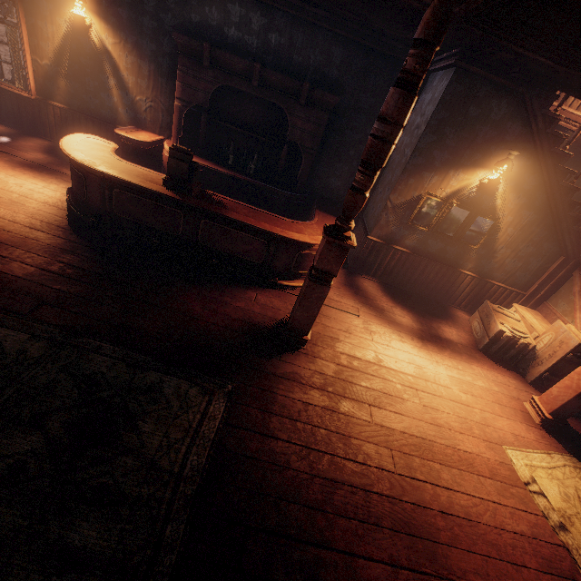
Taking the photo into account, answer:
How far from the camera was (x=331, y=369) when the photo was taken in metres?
3.85

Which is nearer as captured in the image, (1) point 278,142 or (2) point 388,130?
(2) point 388,130

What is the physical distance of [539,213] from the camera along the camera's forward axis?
17.5 ft

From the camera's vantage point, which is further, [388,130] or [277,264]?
[277,264]

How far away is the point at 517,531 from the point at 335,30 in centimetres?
755

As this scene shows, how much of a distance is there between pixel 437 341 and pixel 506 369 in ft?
4.36

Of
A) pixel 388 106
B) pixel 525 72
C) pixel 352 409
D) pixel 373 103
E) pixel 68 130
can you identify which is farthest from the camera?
pixel 68 130

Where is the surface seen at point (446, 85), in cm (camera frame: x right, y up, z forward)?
(242, 318, 451)

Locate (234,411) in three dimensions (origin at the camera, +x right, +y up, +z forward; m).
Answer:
(-0.57, -1.24, 2.96)

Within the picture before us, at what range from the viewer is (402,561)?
2389 millimetres

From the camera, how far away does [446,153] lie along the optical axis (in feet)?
16.4

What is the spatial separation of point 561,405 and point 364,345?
9.22ft

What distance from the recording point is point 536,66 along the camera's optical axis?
3824mm

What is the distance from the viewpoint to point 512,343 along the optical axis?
5.19 meters

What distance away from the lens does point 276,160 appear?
6500 millimetres

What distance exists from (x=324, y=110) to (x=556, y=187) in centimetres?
432

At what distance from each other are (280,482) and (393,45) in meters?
6.92

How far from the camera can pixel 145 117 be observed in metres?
6.38

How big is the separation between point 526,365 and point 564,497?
7.87ft

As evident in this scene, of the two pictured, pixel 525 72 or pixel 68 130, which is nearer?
pixel 525 72

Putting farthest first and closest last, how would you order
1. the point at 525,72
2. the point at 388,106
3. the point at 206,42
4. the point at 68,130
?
the point at 68,130, the point at 206,42, the point at 525,72, the point at 388,106

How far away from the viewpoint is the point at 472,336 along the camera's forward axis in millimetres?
5773

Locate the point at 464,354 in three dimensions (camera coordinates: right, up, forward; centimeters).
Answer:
(309, -114, 516)
